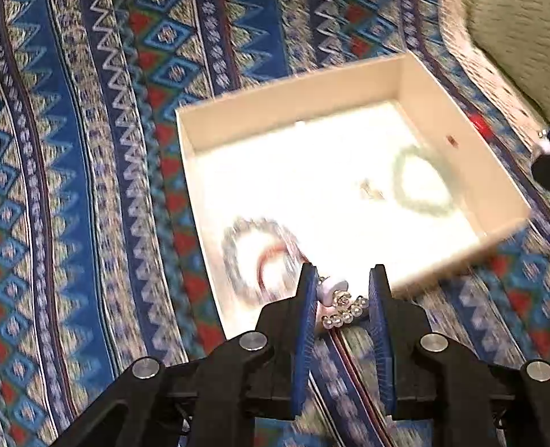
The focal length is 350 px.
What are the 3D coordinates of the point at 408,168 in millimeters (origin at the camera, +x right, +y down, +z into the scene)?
(109, -44, 271)

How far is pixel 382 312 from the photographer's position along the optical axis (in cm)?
9.0

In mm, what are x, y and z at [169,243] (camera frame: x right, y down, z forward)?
(-82, 16, 264)

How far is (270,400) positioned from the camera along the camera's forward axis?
0.214 feet

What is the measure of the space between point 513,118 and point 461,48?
0.112 metres

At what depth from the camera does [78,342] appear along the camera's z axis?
0.234m

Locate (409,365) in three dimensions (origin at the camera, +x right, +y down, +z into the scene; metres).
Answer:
(0.028, 0.032, 0.069)

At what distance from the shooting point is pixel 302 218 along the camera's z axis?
0.261 meters

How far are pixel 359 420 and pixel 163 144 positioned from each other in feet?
0.885

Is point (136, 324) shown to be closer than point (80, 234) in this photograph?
Yes

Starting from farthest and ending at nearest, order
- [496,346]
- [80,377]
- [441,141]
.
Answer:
[441,141] > [80,377] > [496,346]

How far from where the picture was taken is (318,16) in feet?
0.987

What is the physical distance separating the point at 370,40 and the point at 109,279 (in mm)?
337

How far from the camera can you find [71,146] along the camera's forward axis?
29.2cm

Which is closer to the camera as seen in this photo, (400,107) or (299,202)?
(299,202)

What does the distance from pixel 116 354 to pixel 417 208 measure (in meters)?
0.253

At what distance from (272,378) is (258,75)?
0.989 ft

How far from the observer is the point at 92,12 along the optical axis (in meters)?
0.241

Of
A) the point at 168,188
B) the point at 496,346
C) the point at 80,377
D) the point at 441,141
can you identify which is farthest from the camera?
the point at 168,188

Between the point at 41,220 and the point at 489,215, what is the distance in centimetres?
38.4

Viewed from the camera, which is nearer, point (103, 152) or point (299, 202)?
point (299, 202)

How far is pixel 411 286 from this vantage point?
206 mm

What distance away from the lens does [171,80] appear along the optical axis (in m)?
0.299
